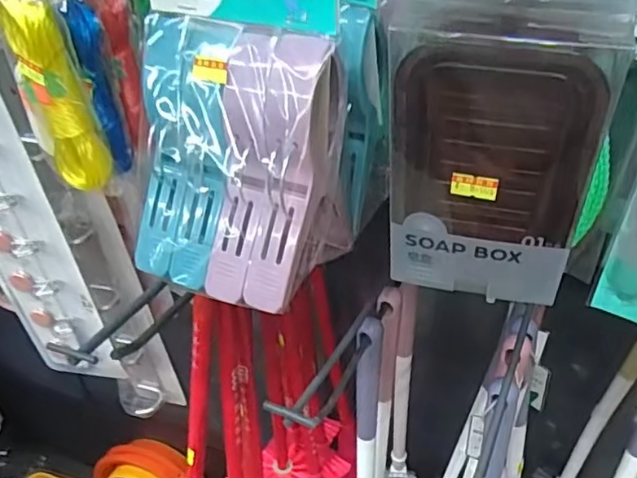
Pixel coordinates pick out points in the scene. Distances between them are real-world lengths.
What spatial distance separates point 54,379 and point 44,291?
91.8 centimetres

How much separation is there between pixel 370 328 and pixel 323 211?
0.582ft

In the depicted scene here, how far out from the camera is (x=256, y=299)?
0.338m

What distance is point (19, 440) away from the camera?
53.24 inches

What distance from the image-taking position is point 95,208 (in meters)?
0.537

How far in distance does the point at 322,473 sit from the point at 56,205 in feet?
1.900

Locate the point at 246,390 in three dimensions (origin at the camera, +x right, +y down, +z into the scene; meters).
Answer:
(-0.078, 0.170, 0.645)

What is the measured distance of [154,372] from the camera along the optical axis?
69.6 cm

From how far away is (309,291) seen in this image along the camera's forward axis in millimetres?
759

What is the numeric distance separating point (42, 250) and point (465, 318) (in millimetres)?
596

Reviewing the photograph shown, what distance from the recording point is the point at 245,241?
13.51 inches

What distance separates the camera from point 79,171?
380mm

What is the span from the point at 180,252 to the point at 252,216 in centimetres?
5.6

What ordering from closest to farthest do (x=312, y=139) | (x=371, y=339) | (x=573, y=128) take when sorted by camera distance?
(x=573, y=128) → (x=312, y=139) → (x=371, y=339)

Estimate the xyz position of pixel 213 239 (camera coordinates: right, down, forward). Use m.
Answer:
(-0.060, 0.002, 0.355)

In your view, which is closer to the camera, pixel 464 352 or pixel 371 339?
pixel 371 339

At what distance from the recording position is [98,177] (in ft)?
1.276

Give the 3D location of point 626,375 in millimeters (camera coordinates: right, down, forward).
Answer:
(343, 153, 613)

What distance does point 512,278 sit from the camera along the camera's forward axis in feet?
1.008

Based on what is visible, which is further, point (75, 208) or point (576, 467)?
point (576, 467)

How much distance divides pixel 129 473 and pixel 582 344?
104.1cm

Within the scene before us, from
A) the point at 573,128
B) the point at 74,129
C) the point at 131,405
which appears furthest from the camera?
the point at 131,405

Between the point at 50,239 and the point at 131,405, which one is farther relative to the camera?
the point at 131,405
